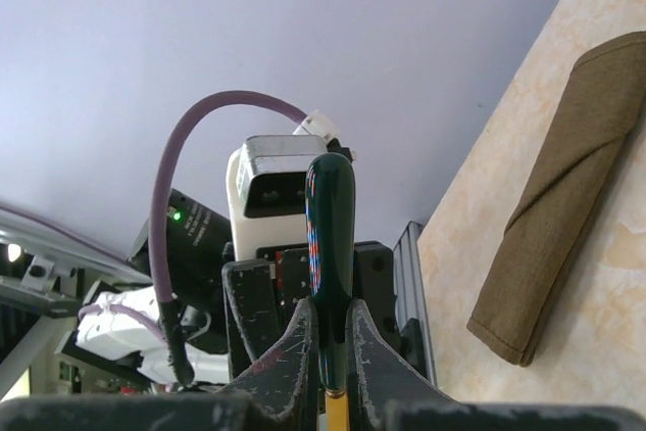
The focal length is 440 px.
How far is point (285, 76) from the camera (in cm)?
60.4
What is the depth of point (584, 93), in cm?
33.1
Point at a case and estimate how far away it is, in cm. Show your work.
Pixel: (569, 194)
Endpoints: (496, 354), (631, 32)
Span in the image = √((631 - 496)² + (354 - 32)²) = 349 px
Physical span ≈ 24.8 cm
Distance from the camera = focal length · physical span / span in the image = 440 · 24.8 / 349 = 31.3 cm
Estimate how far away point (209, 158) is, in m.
0.678
